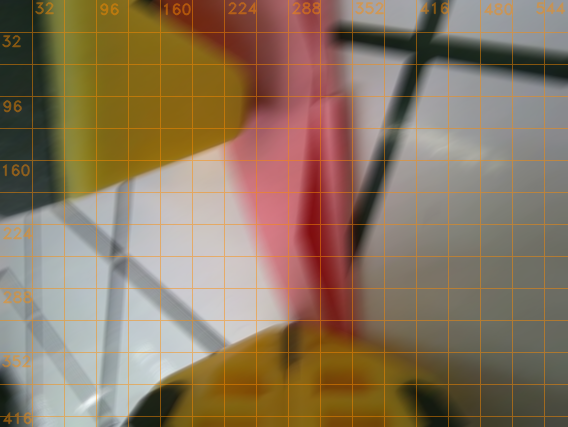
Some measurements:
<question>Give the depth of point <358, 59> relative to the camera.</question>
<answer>0.076 m</answer>
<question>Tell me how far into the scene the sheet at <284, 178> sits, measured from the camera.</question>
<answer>0.088 m</answer>
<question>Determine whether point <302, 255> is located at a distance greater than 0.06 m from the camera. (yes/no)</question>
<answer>yes</answer>
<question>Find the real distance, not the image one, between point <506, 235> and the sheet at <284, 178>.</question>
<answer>0.049 m</answer>
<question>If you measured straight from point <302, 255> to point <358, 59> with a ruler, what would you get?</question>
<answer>0.047 m</answer>
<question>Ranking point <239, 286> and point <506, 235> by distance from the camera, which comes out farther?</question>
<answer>point <239, 286></answer>
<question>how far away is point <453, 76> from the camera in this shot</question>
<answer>0.065 m</answer>
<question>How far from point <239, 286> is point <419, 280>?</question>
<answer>0.055 m</answer>
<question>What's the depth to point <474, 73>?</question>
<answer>0.063 m</answer>
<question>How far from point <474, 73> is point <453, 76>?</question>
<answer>0.004 m</answer>
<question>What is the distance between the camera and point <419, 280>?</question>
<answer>0.075 m</answer>
